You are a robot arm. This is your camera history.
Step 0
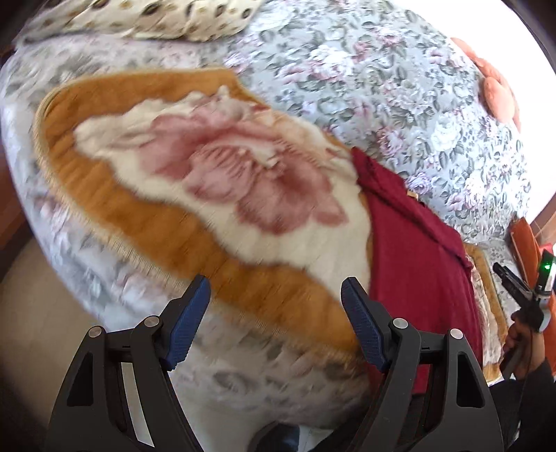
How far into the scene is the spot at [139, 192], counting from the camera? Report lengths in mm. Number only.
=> 153
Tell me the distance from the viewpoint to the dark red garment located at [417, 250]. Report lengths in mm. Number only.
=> 283
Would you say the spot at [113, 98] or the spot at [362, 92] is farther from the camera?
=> spot at [362, 92]
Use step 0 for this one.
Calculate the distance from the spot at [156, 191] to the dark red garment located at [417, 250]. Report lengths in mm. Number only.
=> 354
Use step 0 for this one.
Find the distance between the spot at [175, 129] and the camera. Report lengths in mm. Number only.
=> 226
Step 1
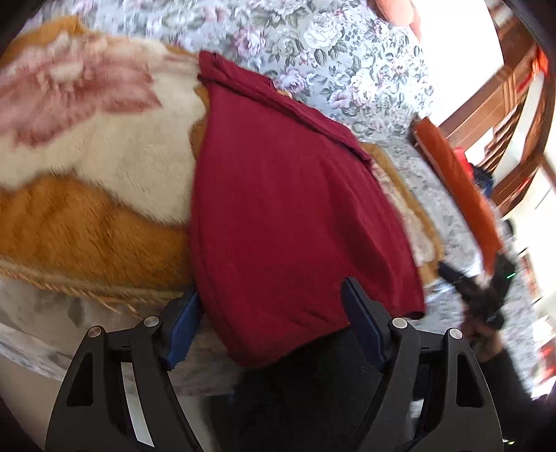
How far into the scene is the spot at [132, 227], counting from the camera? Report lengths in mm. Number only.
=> 93
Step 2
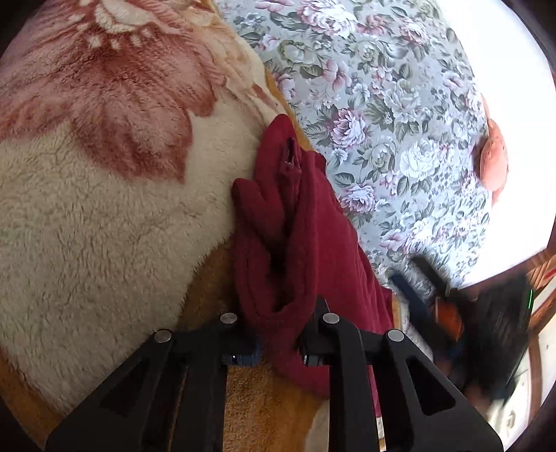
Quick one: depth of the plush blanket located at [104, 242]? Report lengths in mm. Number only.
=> 55
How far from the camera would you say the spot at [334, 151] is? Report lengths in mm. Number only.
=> 388
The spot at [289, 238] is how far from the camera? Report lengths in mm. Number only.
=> 108
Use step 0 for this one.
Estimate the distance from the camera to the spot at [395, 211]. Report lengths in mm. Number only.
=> 338
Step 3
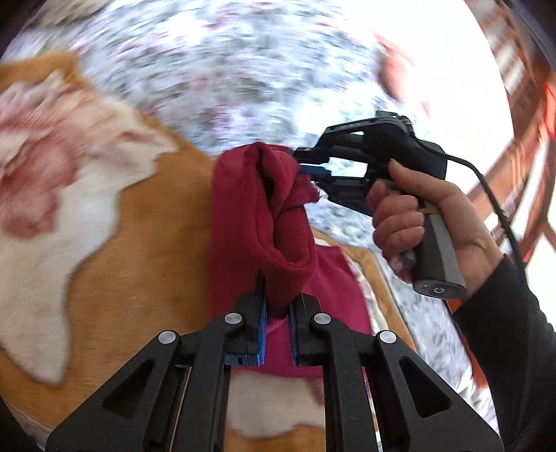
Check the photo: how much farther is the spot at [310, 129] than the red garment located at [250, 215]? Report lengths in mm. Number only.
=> 344
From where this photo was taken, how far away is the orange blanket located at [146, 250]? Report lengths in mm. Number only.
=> 175
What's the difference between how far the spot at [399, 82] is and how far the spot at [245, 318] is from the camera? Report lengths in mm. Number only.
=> 326
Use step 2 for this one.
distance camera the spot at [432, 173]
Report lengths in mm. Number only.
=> 431
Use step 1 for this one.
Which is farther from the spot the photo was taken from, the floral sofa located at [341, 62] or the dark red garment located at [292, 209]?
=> floral sofa
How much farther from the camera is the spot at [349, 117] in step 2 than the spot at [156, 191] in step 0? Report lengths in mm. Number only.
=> 192
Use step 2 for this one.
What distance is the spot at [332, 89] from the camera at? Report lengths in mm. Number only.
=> 327
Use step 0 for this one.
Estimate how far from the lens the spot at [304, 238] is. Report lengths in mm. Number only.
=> 198
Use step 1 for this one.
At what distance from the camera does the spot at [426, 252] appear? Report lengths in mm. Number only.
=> 400
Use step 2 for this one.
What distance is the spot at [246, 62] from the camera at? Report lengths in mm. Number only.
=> 240
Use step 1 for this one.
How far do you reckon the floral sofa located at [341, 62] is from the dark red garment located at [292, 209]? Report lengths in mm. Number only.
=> 562
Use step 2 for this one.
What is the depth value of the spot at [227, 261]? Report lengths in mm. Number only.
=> 107
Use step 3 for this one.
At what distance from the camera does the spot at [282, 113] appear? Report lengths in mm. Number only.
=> 421
